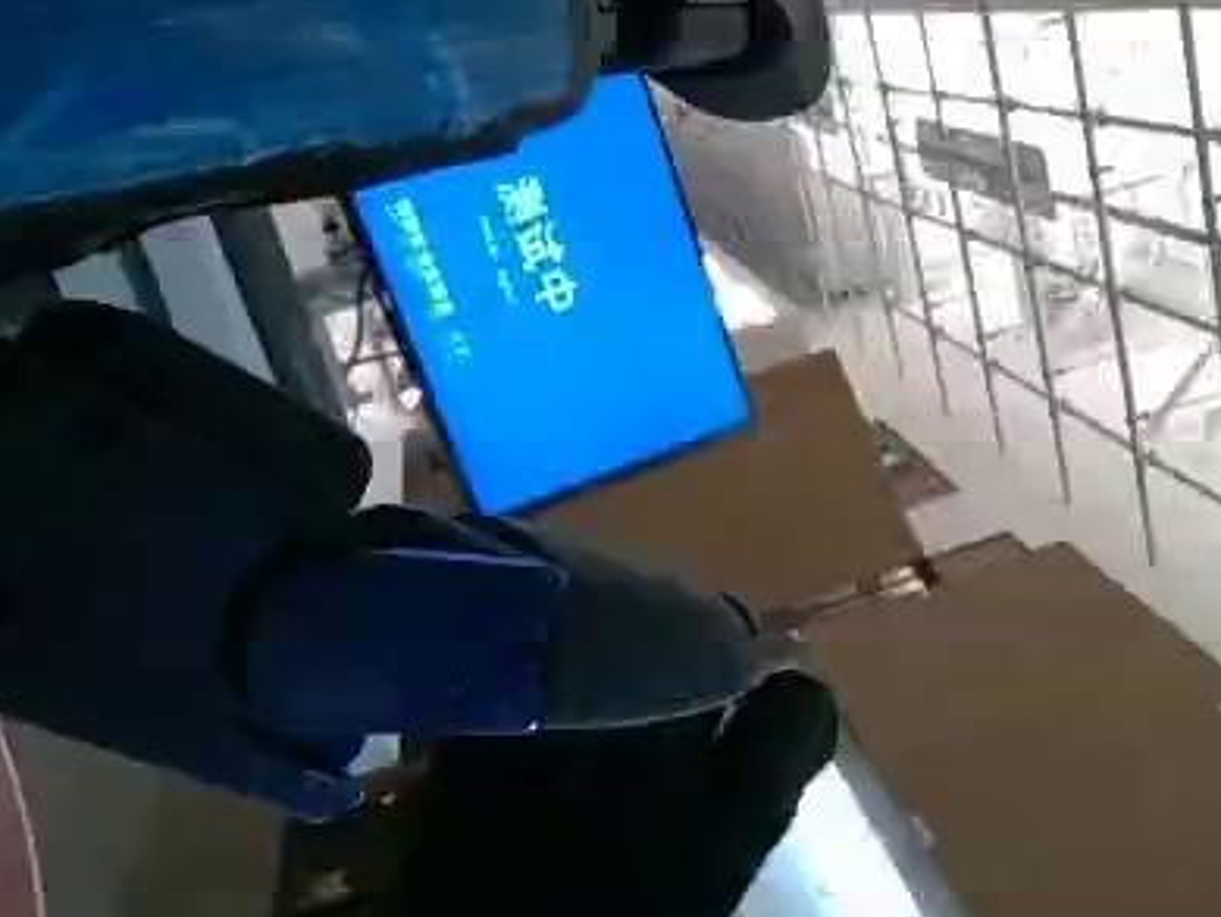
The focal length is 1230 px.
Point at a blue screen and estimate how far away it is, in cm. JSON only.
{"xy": [552, 311], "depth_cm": 133.4}
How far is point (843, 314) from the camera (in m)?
5.809
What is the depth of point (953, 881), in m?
2.744
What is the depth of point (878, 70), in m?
5.142
